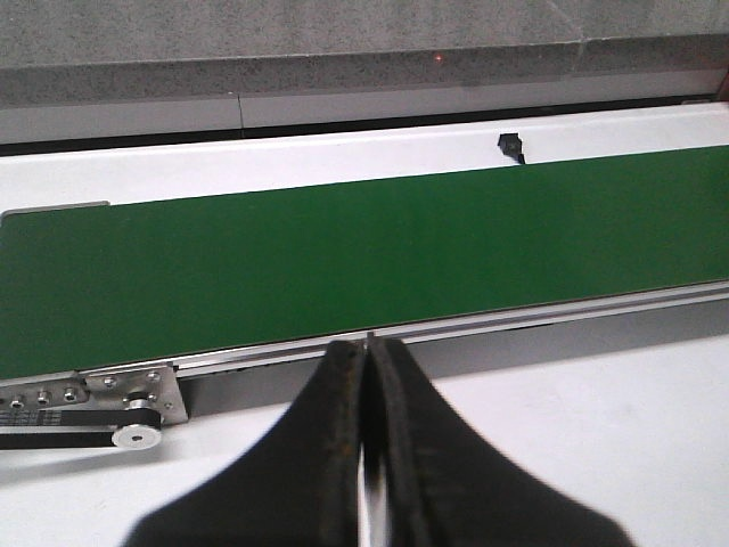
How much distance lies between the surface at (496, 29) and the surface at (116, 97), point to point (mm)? Just about 404 mm.
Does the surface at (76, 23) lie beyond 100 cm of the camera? no
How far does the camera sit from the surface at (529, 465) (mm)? I'd estimate 368 mm.
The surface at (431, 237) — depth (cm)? 41.6 cm or so.
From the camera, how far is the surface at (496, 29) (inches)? The surface at (496, 29) sits about 24.2 in away.
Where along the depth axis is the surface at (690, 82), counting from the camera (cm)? I'd say 68.4 cm.
